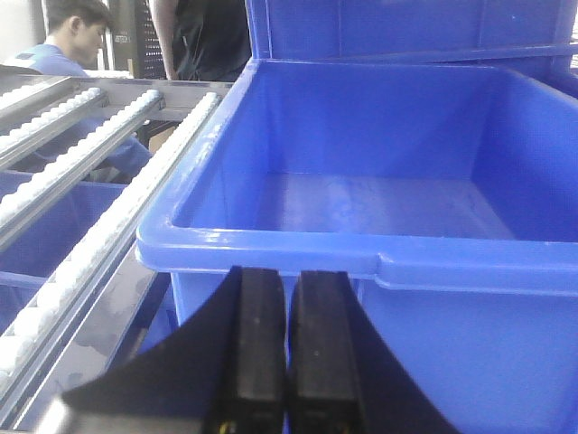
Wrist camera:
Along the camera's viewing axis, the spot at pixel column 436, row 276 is 20.2 centimetres out.
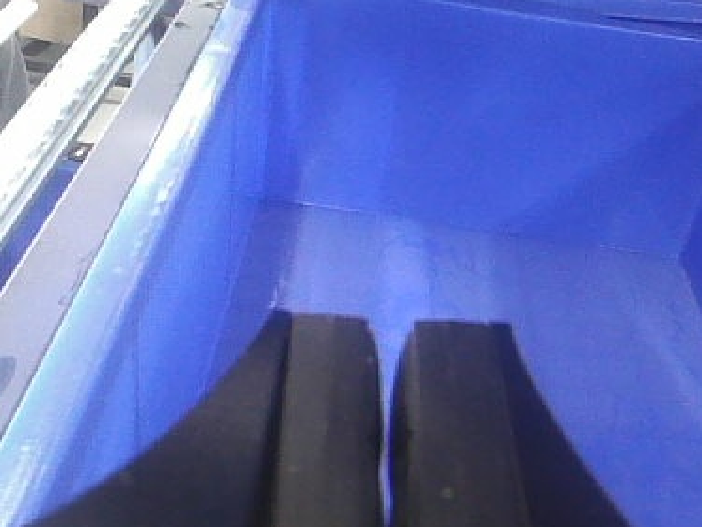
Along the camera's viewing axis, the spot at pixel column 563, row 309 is 60.6 centimetres out.
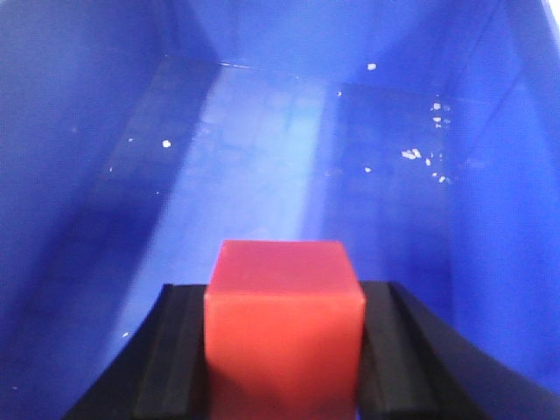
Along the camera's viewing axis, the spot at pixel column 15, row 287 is 29.6 centimetres out.
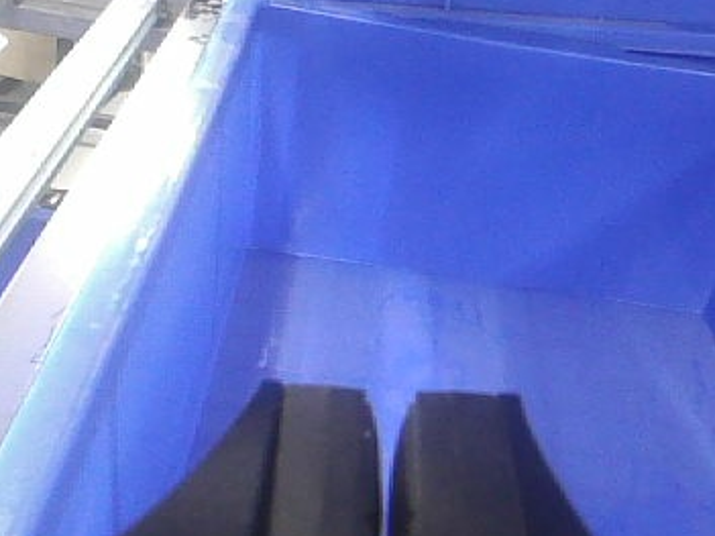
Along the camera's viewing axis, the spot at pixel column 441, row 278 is 66.2 centimetres out.
